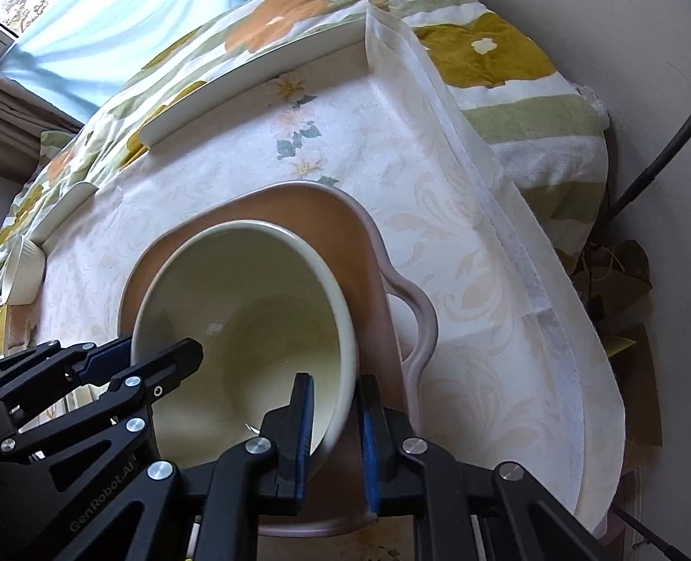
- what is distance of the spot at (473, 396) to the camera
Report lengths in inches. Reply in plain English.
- In this image, the depth of the spot at (473, 396) is roughly 5.8 in.
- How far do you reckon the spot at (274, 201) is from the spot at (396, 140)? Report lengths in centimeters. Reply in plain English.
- Going straight from the spot at (274, 201) to the spot at (396, 140) covers 11.1 cm.
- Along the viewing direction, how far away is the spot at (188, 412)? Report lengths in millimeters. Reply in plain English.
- Relative to the camera, the spot at (188, 412) sits at a depth of 131 mm.
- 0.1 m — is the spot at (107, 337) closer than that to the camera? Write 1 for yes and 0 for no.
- 0
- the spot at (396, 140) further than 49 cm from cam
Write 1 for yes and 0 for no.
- 0
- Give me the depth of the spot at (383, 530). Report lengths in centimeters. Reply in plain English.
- The spot at (383, 530) sits 13.3 cm from the camera.
